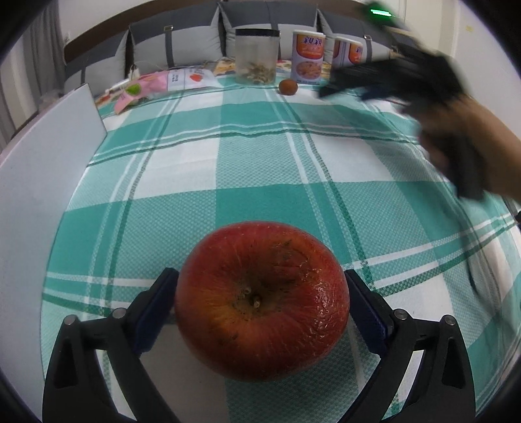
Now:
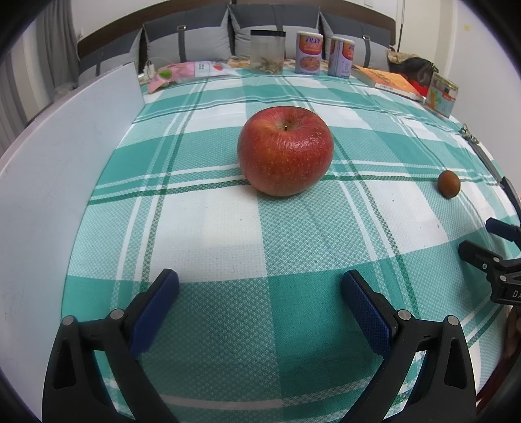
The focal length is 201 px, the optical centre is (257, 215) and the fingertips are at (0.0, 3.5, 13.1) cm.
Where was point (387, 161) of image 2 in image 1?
[414, 246]
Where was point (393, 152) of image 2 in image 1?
[420, 222]
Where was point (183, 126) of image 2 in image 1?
[134, 184]
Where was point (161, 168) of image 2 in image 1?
[103, 267]
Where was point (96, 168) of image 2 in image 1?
[43, 244]
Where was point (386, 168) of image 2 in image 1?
[411, 262]
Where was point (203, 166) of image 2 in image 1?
[150, 277]
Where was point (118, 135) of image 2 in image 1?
[69, 188]
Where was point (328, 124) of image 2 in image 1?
[337, 181]
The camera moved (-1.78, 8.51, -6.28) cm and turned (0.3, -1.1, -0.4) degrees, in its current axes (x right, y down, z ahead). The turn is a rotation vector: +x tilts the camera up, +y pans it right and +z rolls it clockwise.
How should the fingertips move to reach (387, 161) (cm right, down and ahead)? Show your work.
Match in image 1: (414, 246)
Lens distortion: too large to triangulate
Depth by eye ≈ 18.2 cm
Right of the camera ≈ 14.3 cm
Down from the camera ≈ -5.9 cm
From the fingertips = (right, down, depth) - fingertips = (14.3, -5.9, 18.2) - (0.0, 3.5, 13.1) = (14.3, -9.4, 5.1) cm
Would the fingertips close on that exact spot? no
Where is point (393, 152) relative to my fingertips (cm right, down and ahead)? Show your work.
Match in image 1: (420, 222)
Lens distortion: too large to triangulate
Depth by eye ≈ 19.6 cm
Right of the camera ≈ 16.6 cm
Down from the camera ≈ -7.7 cm
From the fingertips = (right, down, depth) - fingertips = (16.6, -7.7, 19.6) - (0.0, 3.5, 13.1) = (16.6, -11.2, 6.5) cm
Would the fingertips close on that exact spot? no
